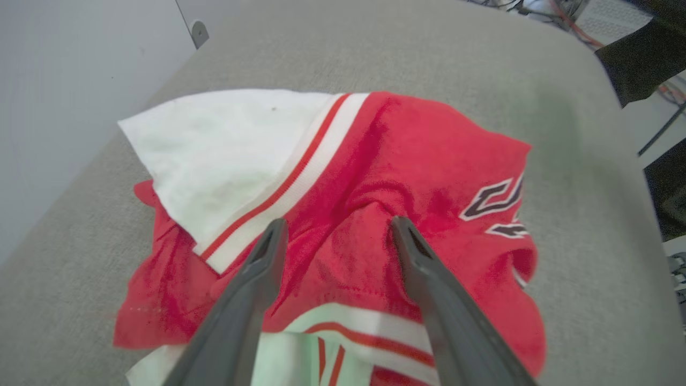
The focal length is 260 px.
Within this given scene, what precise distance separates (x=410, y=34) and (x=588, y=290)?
13.70 inches

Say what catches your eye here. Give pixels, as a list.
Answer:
- bunched garment [428,149]

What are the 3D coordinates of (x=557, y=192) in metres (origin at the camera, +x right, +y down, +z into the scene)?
(0.199, 0.007, 0.239)

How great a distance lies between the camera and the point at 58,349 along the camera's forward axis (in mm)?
154

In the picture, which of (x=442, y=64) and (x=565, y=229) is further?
(x=442, y=64)

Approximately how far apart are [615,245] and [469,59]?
0.254m

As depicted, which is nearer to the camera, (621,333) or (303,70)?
(621,333)

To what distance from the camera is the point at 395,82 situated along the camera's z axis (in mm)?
295

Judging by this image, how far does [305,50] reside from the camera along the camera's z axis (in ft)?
1.058

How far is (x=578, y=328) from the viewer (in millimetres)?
179

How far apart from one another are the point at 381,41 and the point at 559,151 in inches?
9.60

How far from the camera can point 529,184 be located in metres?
0.239

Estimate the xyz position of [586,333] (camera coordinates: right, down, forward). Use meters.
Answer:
(0.173, 0.104, 0.178)

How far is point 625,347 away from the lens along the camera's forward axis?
0.581ft

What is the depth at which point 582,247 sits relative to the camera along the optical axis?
214mm

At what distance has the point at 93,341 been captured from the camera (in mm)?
156

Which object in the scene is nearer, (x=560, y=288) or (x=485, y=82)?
(x=560, y=288)

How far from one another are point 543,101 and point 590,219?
0.480 feet
